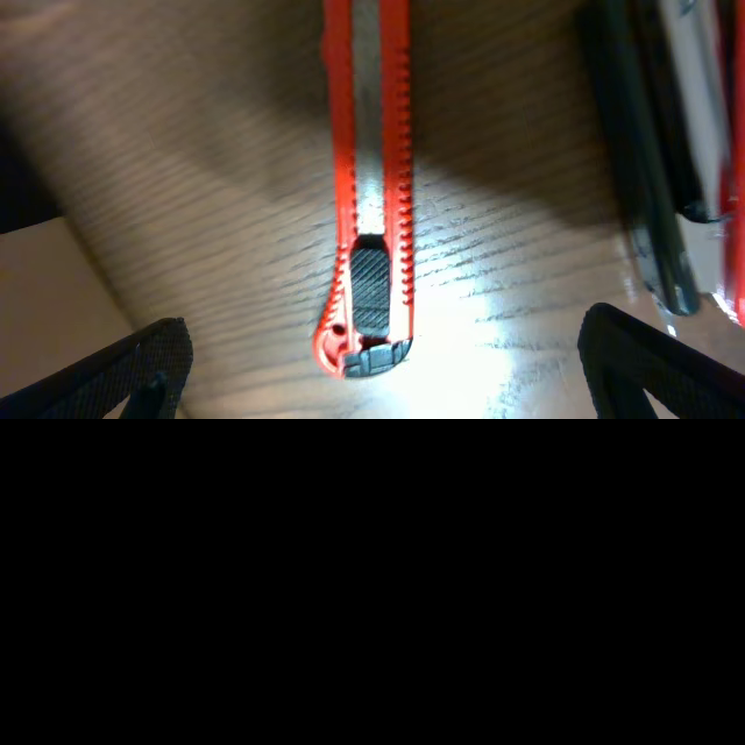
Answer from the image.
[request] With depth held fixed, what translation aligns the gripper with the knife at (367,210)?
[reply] Move 1 mm left and 15 mm up.
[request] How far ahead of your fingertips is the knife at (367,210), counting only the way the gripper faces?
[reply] About 49 mm, forward only.
